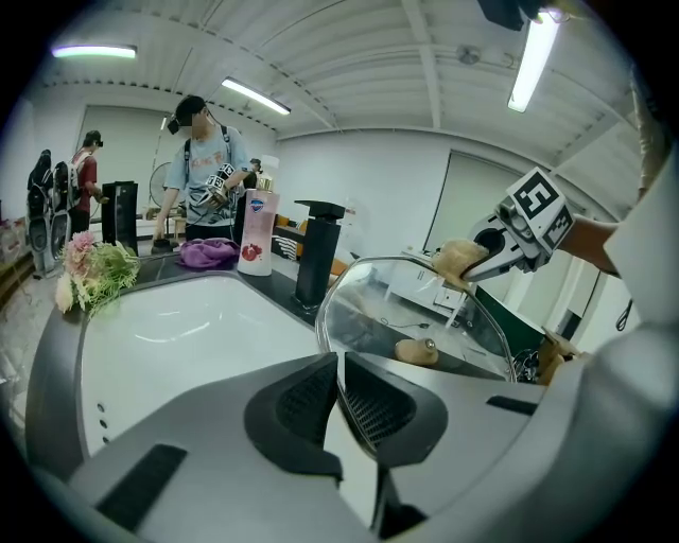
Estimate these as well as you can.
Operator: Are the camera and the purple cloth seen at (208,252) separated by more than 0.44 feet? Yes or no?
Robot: yes
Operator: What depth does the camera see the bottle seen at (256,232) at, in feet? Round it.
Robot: 1
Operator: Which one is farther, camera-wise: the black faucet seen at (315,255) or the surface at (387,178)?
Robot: surface at (387,178)
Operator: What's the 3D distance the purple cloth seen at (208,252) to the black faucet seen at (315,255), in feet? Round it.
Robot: 1
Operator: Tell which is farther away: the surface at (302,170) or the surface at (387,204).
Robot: surface at (302,170)
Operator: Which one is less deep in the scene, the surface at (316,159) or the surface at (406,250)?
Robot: surface at (406,250)
